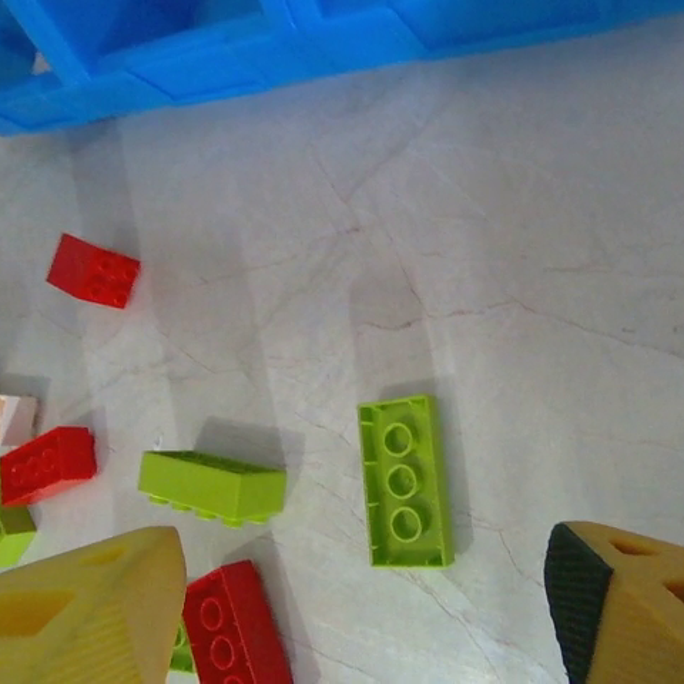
**Question:** To approach the red lego brick seen at x=231, y=627, should a gripper at the image's centre head left or right in the picture?
**Answer:** Left.

**Question:** To close the gap between the red lego brick seen at x=231, y=627 and the lime green lego seen at x=409, y=520 by moving only the lime green lego seen at x=409, y=520, which way should the arm slide it in the image, right or left?
**Answer:** Left.

